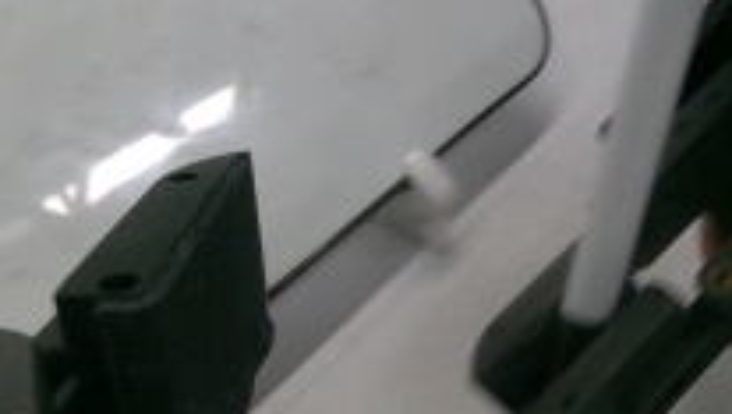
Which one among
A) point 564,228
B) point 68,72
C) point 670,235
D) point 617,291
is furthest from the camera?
point 564,228

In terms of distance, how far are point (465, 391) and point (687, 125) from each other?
0.116 metres

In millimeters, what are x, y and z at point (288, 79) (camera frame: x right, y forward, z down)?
(-25, 264, -41)

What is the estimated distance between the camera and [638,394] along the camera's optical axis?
140 mm

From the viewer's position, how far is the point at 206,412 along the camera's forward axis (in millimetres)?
90

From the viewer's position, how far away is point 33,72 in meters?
0.226

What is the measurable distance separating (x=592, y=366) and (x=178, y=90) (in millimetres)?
158

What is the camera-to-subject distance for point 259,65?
0.260 meters

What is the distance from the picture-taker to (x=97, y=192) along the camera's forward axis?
22.4 centimetres

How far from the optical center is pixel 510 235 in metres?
0.297

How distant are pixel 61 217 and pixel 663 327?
159 millimetres

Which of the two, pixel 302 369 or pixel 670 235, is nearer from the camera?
pixel 670 235

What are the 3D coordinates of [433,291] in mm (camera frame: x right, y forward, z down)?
(25, 277, 31)

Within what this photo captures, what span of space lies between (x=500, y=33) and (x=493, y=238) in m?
0.088

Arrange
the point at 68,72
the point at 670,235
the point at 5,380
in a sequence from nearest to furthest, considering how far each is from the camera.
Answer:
the point at 5,380 → the point at 670,235 → the point at 68,72

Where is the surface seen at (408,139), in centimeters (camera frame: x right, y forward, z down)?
(1.6, 28.0, -2.4)

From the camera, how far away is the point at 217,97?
0.250m

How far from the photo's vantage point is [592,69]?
38.4 cm

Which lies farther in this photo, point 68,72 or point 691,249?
point 691,249

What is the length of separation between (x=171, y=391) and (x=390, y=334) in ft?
0.612

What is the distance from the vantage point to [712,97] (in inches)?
6.73

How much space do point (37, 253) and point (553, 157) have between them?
8.20 inches

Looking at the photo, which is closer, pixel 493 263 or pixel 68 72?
pixel 68 72
